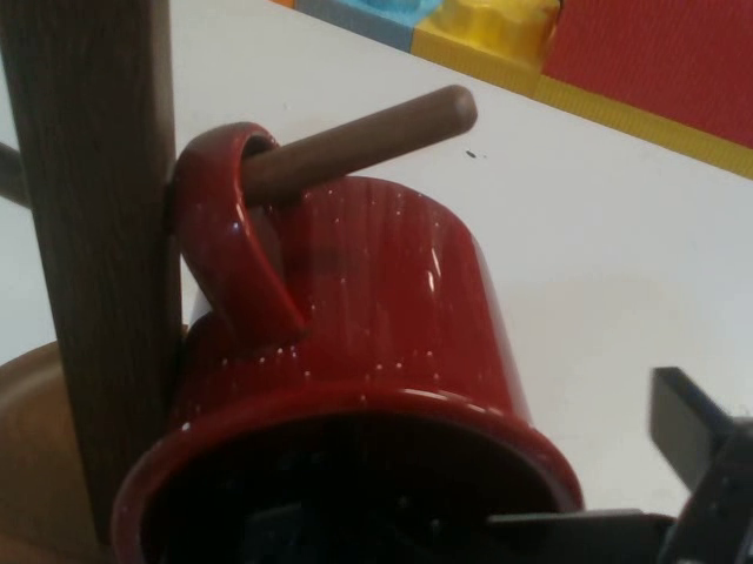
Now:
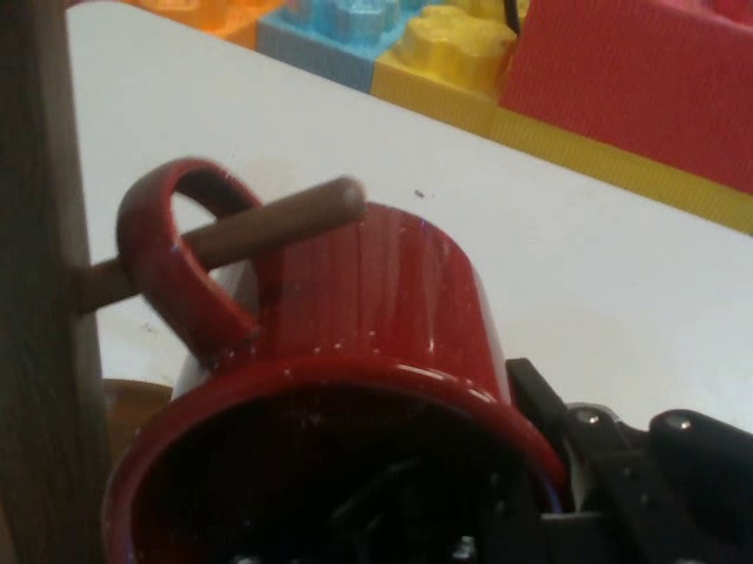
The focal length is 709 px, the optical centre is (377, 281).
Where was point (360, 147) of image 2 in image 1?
hidden
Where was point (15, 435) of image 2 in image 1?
[98, 356]
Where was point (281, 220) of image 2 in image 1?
[380, 131]
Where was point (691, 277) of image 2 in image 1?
[747, 243]
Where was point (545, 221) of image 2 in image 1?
[597, 184]
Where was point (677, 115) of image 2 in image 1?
[726, 84]
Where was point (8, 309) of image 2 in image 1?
[101, 219]
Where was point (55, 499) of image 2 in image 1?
[132, 427]
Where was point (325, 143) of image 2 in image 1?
[371, 103]
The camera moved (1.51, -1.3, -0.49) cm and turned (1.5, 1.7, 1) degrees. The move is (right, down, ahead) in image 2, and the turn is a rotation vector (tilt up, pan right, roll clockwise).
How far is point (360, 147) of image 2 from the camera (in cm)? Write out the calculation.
In image 1: hidden, so can't triangulate
Estimated depth ≈ 48.0 cm
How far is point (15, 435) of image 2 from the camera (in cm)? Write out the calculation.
In image 1: (98, 356)
Lens distortion: small
Without the rotation = (98, 356) rotated by (-1.5, -1.7, -1) degrees = (74, 381)
Parallax in x = 74 - 15 = 59 px
Pixels from centre = 74 - 377 = -303 px
Depth = (focal length · move right - pixels from centre · move ahead) / parallax = (709 · 1.51 - (-303) · (-0.49)) / 59 = (1070.59 - 148.47) / 59 = 922.12 / 59 = 15.6 cm
